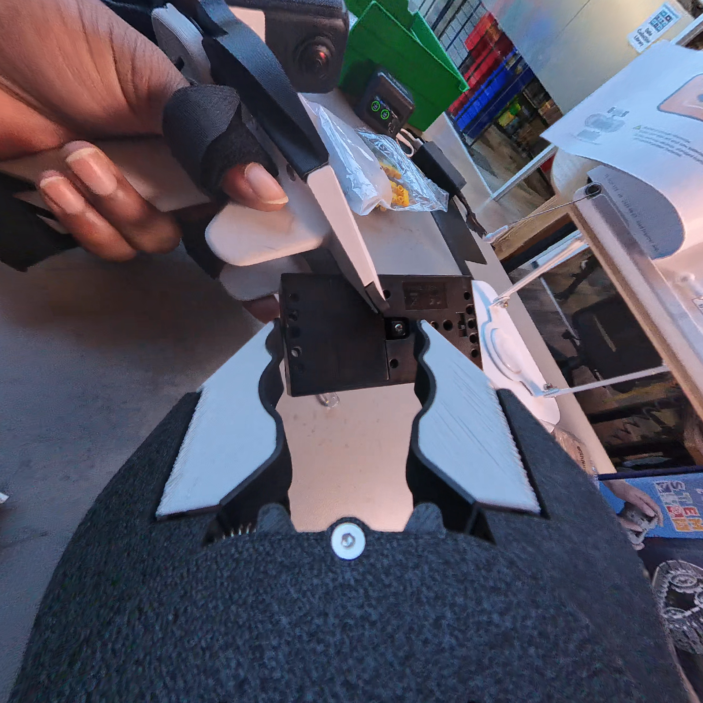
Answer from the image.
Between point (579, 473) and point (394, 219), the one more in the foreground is point (579, 473).
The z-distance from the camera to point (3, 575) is 101 mm.
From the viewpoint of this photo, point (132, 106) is 107 mm away.
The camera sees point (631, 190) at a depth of 249 mm.
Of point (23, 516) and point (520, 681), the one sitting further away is point (23, 516).
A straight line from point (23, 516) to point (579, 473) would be 181 mm long.
